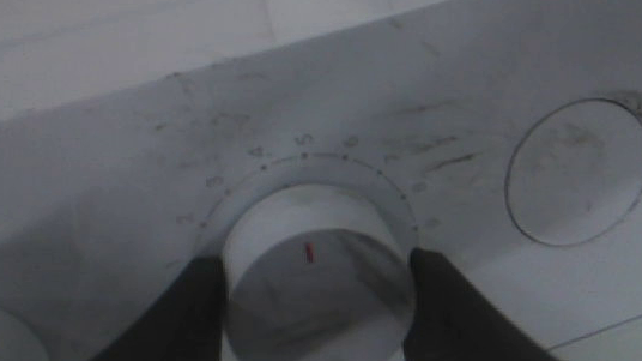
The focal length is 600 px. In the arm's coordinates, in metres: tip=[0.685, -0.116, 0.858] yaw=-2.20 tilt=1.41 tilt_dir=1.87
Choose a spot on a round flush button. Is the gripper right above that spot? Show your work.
Round flush button: pixel (580, 173)
Spot straight below the gripper: (311, 298)
Error right in the picture: about -0.011 m (measured parallel to the ground, though from here the point appears right of the landing spot)
Error up in the picture: about -0.007 m (measured parallel to the ground, though from here the point appears above the landing spot)
Picture right, in the arm's axes = (cos(yaw), sin(yaw)) = (cos(-2.20), sin(-2.20)) = (-0.589, -0.808)
Picture up, in the arm's axes = (-sin(yaw), cos(yaw)) = (0.808, -0.589)
Move = error right * picture right + error up * picture up = -0.011 * (-0.589, -0.808) + (-0.007) * (0.808, -0.589) = (0.001, 0.013) m
Goal = tip + move = (0.685, -0.116) + (0.001, 0.013) = (0.686, -0.103) m
Length of the move = sqrt(0.001^2 + 0.013^2) = 0.013 m
Lined up (within 0.02 m)? 0.013 < 0.02, so yes
